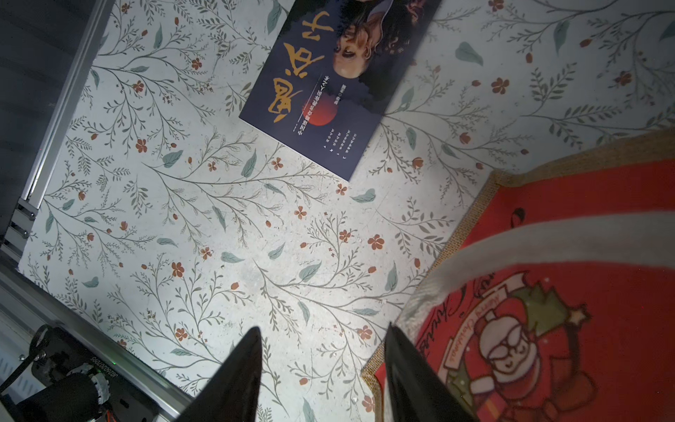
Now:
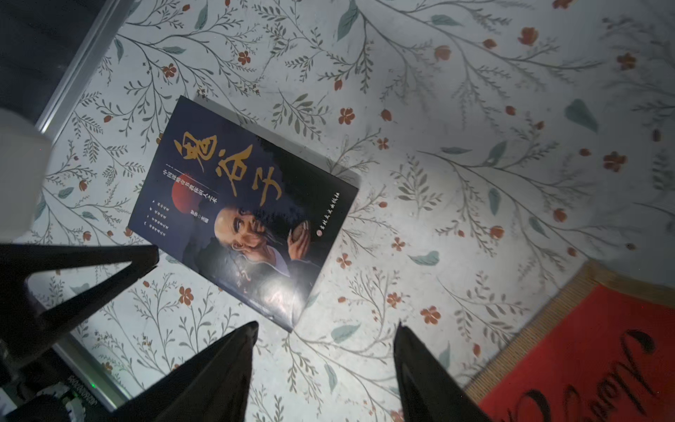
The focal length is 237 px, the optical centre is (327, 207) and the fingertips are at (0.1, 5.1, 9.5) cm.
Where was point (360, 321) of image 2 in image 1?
[321, 260]
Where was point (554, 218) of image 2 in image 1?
[460, 142]
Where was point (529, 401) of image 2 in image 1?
[455, 291]
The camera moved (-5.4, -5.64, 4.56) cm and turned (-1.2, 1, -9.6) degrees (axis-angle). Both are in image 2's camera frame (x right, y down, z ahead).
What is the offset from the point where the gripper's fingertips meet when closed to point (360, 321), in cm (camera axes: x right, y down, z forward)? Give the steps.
In image 1: (321, 260)
Lens distortion: small
Without the rotation = (321, 260) rotated by (1.2, -1, 9.6) degrees = (309, 253)
Shift in y = 253 - 321 = -68 px
Pixels from centre = 253 - 207 = 46 px
Depth = (focal length * move down - pixels from centre * move ahead) / shift = (237 * (-5.64) - 46 * 4.56) / (-68) = (-1336.68 - 209.76) / (-68) = -1546.44 / (-68) = 22.7 cm
Right of the camera ~ 3.2 cm
Down from the camera ~ 10.3 cm
From the fingertips = (right, down, depth) - fingertips = (3.2, 10.3, 22.7) - (0.1, 5.1, 9.5) = (3.1, 5.2, 13.2) cm
Between the fingers? no
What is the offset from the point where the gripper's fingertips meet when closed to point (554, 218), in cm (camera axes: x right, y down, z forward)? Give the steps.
In image 1: (460, 142)
Lens distortion: small
Without the rotation = (460, 142) rotated by (1.2, -1, 9.6) degrees = (465, 160)
Shift in x = 465 - 554 = -89 px
Pixels from centre = 465 - 327 = 138 px
Depth = (focal length * move right - pixels from centre * move ahead) / shift = (237 * (-5.4) - 138 * 4.56) / (-89) = (-1279.8 - 629.28) / (-89) = -1909.08 / (-89) = 21.5 cm
Right of the camera = (x - centre x) * depth / focal length = (554 - 327) * 21.5 / 237 = 20.6 cm
Down from the camera = (y - centre y) * depth / focal length = (218 - 207) * 21.5 / 237 = 1.0 cm
From the fingertips = (right, down, depth) - fingertips = (20.6, 1.0, 21.5) - (0.1, 5.1, 9.5) = (20.5, -4.1, 12.0) cm
Between the fingers? no
